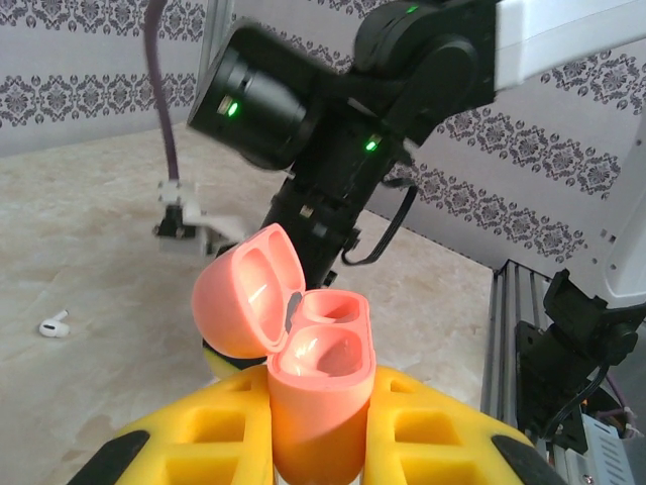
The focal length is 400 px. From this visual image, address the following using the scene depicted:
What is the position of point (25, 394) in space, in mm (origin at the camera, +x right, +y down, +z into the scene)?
(-220, 113, 298)

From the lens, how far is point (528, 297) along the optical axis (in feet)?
2.173

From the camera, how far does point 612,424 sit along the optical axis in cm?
46.1

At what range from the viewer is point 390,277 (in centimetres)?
58.8

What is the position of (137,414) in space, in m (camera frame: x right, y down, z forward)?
(-0.140, 0.133, 0.310)

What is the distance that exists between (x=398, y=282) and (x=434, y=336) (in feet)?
0.352

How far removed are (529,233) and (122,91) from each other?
30.92 inches

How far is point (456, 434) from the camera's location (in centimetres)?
6.3

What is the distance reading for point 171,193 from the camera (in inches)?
10.48

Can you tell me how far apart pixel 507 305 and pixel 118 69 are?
759 millimetres

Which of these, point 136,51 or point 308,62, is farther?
point 136,51

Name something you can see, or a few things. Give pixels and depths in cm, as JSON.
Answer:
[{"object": "coral-red charging case", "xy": [317, 380], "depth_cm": 7.1}]

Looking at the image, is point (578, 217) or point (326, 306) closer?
point (326, 306)

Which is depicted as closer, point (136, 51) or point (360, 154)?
point (360, 154)

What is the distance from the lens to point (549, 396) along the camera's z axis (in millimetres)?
444

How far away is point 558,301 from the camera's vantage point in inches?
17.38

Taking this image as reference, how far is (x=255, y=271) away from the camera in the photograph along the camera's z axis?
0.292 ft

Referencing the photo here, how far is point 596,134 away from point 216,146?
0.683 m
